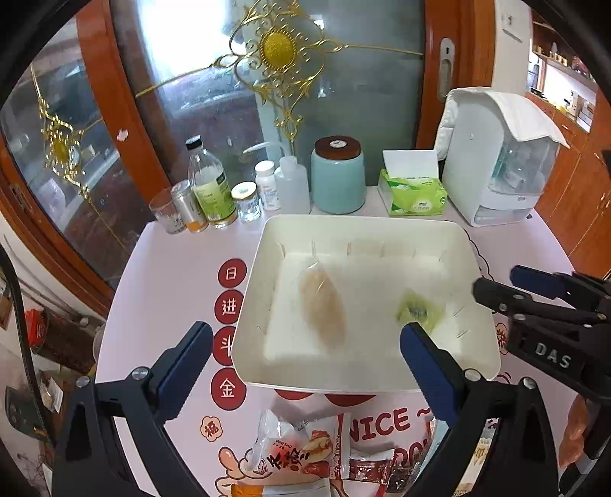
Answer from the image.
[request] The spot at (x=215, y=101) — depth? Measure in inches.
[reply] around 14.0 inches
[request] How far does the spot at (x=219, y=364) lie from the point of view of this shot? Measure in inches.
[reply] around 11.9 inches
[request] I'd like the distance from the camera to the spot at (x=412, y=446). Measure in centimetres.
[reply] around 20.6 centimetres
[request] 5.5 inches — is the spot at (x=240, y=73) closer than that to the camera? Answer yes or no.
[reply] no
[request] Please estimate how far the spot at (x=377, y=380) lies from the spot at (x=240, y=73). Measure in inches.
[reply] around 21.5 inches
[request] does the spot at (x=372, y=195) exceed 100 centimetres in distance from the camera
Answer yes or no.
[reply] no
